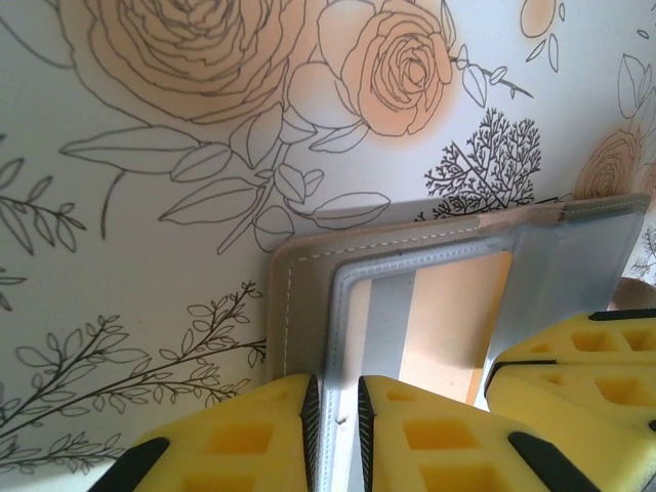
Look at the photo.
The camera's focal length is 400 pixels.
Say how far the spot at [531, 23] is from the spot at [103, 443]. In inches, please. Answer in a sentence.

It's about 5.3 inches.

How far into the scene is the spot at [123, 260], counting from the camera (inches)? Answer in a sentence.

It's 2.7 inches away.

Estimate how far from the lens the spot at [239, 357] is. In inches, please. Answer in a sentence.

I'd say 3.5 inches.

How far are the spot at [275, 395] and the spot at [104, 158] from each other (inches)? Tell me briefly.

~2.1 inches

